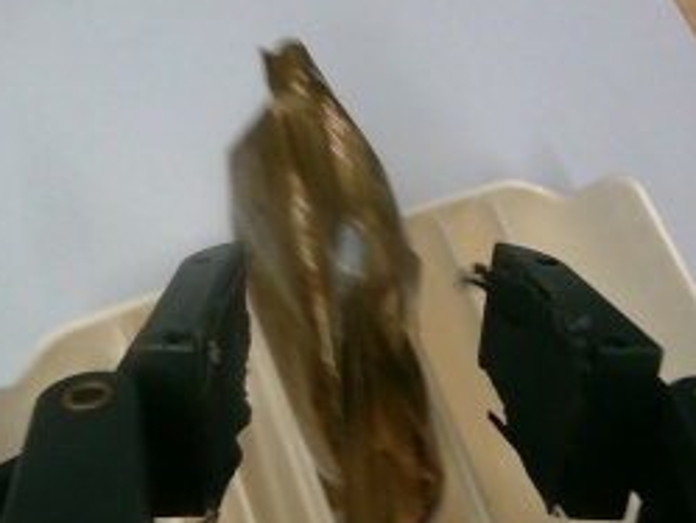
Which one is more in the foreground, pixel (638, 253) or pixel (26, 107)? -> pixel (638, 253)
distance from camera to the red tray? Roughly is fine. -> I don't see a red tray.
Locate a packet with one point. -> (331, 278)
